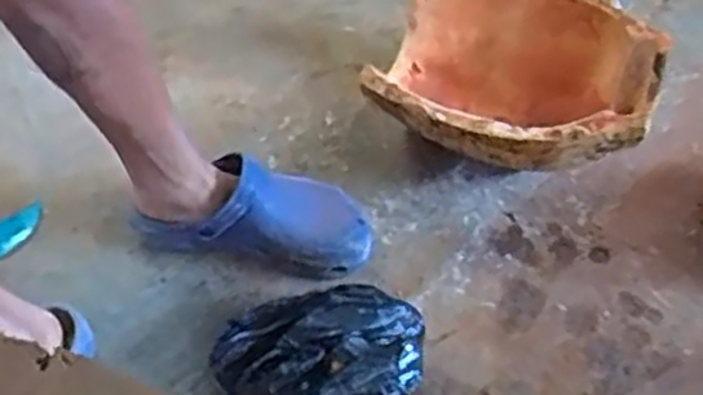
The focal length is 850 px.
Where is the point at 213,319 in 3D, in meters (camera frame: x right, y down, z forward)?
(-0.144, 0.128, 0.935)

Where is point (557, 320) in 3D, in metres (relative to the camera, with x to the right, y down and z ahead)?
(0.222, 0.133, 0.913)

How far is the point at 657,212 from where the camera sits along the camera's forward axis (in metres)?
0.990

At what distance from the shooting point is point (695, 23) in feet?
3.965

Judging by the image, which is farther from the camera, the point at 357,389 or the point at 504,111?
the point at 504,111

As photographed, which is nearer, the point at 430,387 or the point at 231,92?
the point at 430,387

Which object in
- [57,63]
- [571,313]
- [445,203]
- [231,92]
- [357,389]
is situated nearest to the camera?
[57,63]

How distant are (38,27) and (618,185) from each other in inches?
26.60

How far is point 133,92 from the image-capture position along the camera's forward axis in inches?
30.96

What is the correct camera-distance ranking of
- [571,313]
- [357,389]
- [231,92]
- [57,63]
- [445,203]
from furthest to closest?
1. [231,92]
2. [445,203]
3. [571,313]
4. [357,389]
5. [57,63]

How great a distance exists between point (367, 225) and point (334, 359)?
0.170m

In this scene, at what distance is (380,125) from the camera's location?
1.116 meters

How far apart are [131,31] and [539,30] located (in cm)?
55.1

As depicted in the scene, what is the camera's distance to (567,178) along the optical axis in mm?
1030

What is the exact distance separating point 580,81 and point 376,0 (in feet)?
1.211

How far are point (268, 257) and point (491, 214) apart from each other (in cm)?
26.5

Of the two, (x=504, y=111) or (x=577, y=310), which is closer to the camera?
(x=577, y=310)

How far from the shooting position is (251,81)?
3.841ft

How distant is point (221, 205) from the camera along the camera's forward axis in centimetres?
91.9

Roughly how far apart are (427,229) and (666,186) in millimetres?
294

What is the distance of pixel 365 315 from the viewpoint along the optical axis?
862 millimetres

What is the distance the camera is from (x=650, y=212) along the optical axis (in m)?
0.995

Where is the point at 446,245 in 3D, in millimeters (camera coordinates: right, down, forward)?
(109, 55, 975)
